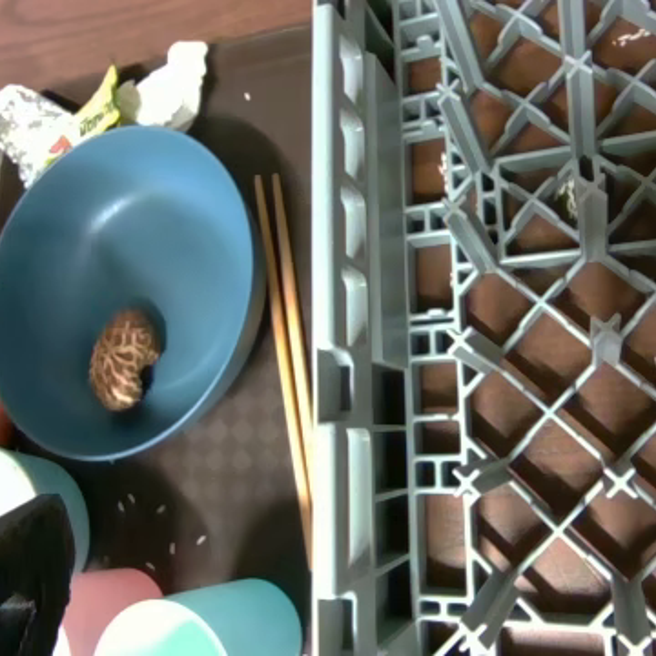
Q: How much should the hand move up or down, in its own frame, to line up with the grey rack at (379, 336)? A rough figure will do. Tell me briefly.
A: Move 50 millimetres down.
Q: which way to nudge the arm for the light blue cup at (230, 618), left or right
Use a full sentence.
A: In the photo, the light blue cup at (230, 618) is found to the left of the gripper.
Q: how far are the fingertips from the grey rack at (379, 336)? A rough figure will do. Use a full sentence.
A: Measured at the fingertips, my distance to the grey rack is 187 millimetres.
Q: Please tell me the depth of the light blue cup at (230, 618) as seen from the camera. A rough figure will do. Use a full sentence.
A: In this image, the depth of the light blue cup at (230, 618) is roughly 267 millimetres.
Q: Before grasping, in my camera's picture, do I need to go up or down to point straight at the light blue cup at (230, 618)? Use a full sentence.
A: The gripper, to aim squarely at the light blue cup at (230, 618), must move in the image down.
